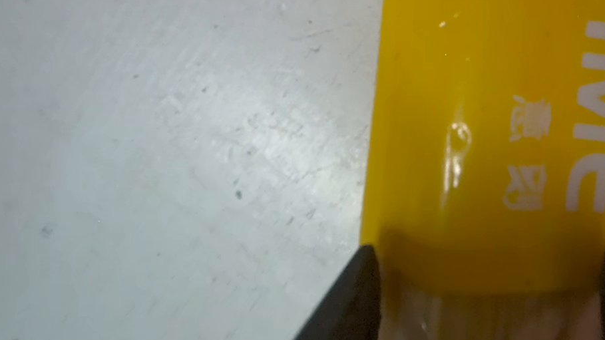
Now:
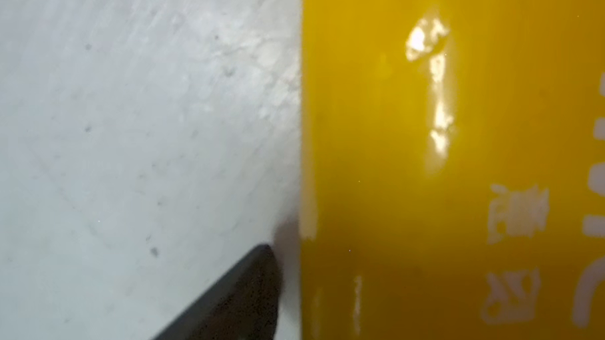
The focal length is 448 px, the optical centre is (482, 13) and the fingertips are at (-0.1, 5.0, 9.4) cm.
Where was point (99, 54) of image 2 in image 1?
[222, 32]
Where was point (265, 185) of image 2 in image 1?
[335, 137]
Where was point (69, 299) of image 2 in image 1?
[164, 234]
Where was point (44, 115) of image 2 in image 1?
[173, 77]
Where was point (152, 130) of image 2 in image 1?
[252, 91]
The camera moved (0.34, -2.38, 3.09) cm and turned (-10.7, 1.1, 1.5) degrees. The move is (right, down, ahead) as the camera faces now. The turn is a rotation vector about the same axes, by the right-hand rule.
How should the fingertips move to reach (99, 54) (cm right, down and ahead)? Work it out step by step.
Match in image 1: (222, 32)
Lens distortion: small
Corrected for the turn = (222, 32) rotated by (10.7, -1.1, -1.5) degrees = (208, -45)
Shift in x = 208 - 99 = 109 px
Pixels from centre = 208 - 482 = -274 px
Depth = (focal length * move right - pixels from centre * move ahead) / shift = (448 * 0.34 - (-274) * 3.09) / 109 = (152.32 - (-846.66)) / 109 = 998.98 / 109 = 9.2 cm
Right of the camera = (x - centre x) * depth / focal length = (99 - 482) * 9.2 / 448 = -7.9 cm
Down from the camera = (y - centre y) * depth / focal length = (54 - 13) * 9.2 / 448 = 0.8 cm
Offset = (right, down, depth) - fingertips = (-7.9, 0.8, 9.2) - (-0.1, 5.0, 9.4) = (-7.8, -4.2, -0.2) cm
Would the fingertips close on that exact spot? no
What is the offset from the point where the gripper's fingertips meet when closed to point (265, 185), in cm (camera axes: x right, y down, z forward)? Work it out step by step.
Match in image 1: (335, 137)
Lens distortion: small
Corrected for the turn = (335, 137) rotated by (10.7, -1.1, -1.5) degrees = (333, 55)
Shift in y = 55 - 185 = -130 px
Pixels from centre = 55 - 13 = 42 px
Depth = (focal length * move down - pixels from centre * move ahead) / shift = (448 * (-2.38) - 42 * 3.09) / (-130) = (-1066.24 - 129.78) / (-130) = -1196.02 / (-130) = 9.2 cm
Right of the camera ≈ -4.5 cm
Down from the camera ≈ 3.3 cm
Offset = (right, down, depth) - fingertips = (-4.5, 3.3, 9.2) - (-0.1, 5.0, 9.4) = (-4.4, -1.7, -0.2) cm
Would the fingertips close on that exact spot? maybe
